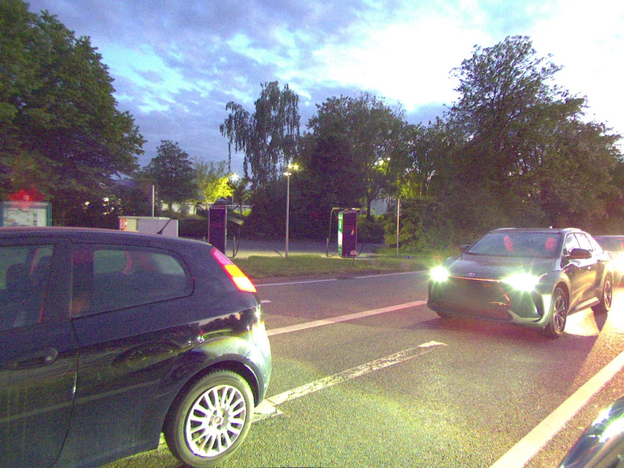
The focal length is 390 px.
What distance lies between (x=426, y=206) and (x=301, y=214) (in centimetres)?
1317

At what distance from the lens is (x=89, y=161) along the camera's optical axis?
21.0 metres

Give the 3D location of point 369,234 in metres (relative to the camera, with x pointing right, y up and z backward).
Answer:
(5.78, -0.09, -39.31)

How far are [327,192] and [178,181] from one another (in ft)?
59.1

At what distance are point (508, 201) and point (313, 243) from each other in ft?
51.3

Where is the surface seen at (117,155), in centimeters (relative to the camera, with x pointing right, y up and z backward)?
(-1161, 454, -2260)

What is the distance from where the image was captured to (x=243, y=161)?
116 feet

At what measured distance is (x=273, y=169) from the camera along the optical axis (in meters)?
33.9

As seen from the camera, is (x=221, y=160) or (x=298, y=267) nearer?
(x=298, y=267)

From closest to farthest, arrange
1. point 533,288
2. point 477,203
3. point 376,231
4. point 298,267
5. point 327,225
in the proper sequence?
1. point 533,288
2. point 298,267
3. point 477,203
4. point 327,225
5. point 376,231

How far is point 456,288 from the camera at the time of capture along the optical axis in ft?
19.7

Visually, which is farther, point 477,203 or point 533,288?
point 477,203

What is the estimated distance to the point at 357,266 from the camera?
14.8 m

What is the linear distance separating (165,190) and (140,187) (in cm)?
1083

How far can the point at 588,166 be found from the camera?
3763 cm

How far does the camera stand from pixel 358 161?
127 ft

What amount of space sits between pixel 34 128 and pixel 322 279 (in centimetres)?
1731

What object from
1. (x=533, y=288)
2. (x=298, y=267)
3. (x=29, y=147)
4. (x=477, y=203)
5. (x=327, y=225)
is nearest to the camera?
(x=533, y=288)

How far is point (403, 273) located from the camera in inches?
547

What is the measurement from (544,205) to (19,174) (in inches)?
1457

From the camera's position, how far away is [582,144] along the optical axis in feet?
115

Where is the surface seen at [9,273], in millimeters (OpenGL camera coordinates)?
(-1611, -204, -1994)

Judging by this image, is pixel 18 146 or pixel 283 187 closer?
pixel 18 146
